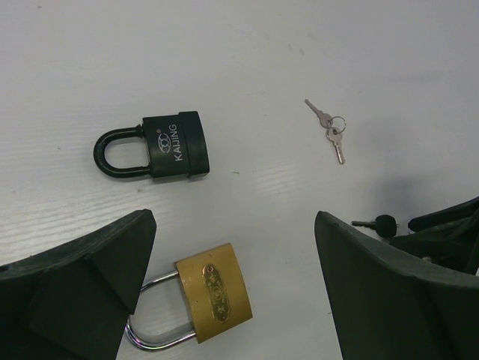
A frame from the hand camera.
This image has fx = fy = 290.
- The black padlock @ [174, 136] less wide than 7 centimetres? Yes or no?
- yes
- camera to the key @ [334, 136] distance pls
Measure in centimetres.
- 34.1 centimetres
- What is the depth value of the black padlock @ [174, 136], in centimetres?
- 24.2 centimetres
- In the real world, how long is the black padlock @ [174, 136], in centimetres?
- 8.8 centimetres
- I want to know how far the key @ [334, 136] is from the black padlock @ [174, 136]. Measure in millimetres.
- 192 millimetres
